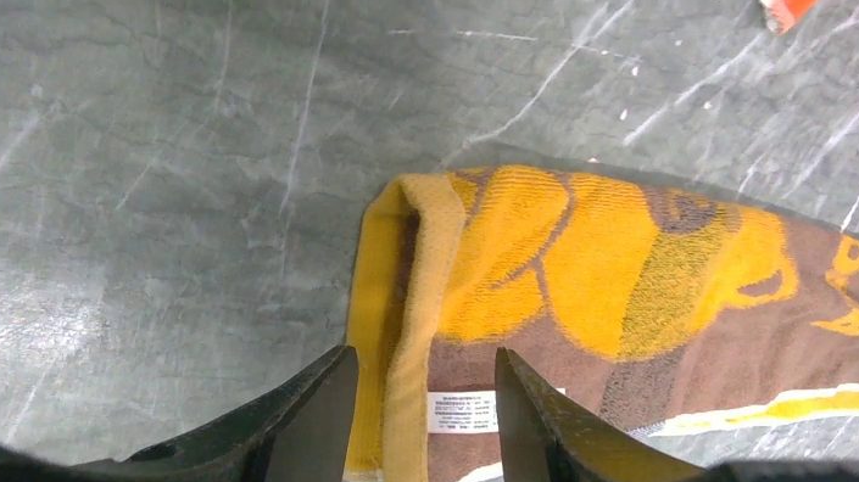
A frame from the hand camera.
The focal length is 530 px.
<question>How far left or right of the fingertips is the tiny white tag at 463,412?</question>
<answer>1.3 cm to the right</answer>
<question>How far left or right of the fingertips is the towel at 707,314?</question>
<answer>13.4 cm to the right</answer>
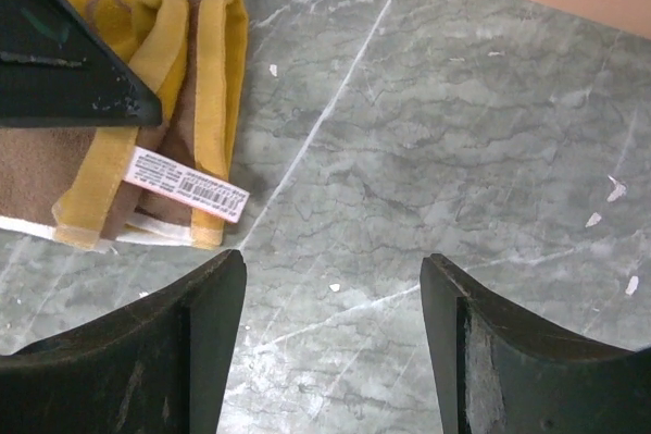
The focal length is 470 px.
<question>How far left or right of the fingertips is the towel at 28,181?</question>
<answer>15.2 cm to the left</answer>
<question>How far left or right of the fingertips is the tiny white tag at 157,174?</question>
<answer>7.9 cm to the left</answer>
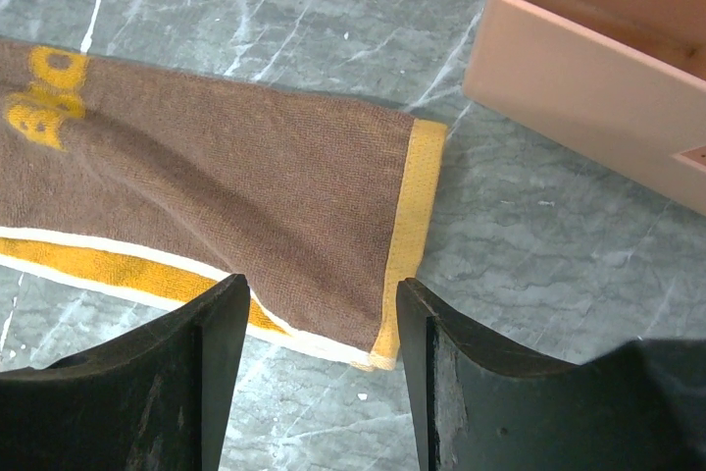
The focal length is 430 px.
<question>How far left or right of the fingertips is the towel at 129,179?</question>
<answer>10.2 cm to the left</answer>
